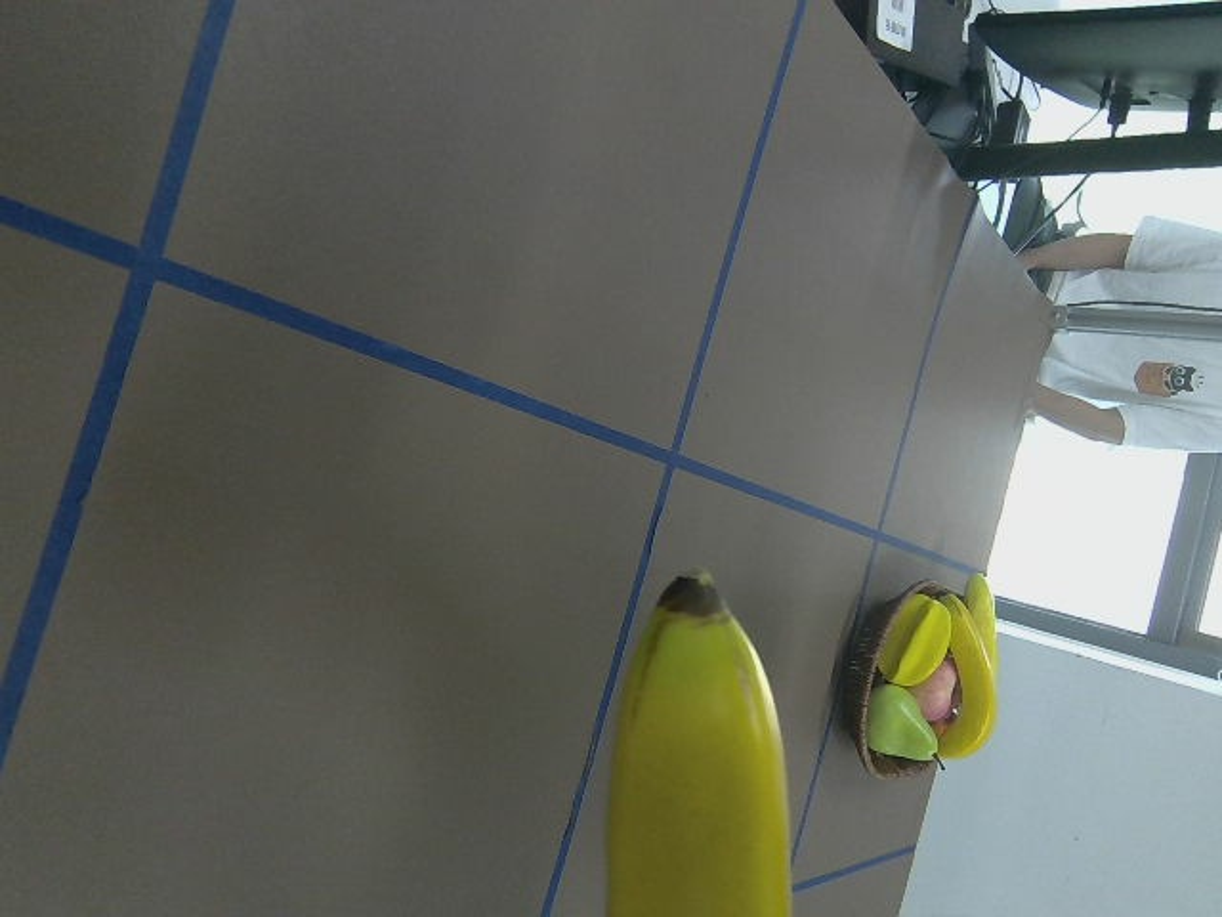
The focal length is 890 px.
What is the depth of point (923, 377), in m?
0.986
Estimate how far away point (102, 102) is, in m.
0.350
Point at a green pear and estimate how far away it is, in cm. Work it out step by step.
Location: (898, 730)
Endpoints: (902, 688), (902, 755)
Apparent size = 755 − 688 = 67 px
Real size ≈ 7.8 cm
Depth = focal length × real size / apparent size = 890 × 7.8 / 67 = 103.6 cm
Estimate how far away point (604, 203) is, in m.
0.568
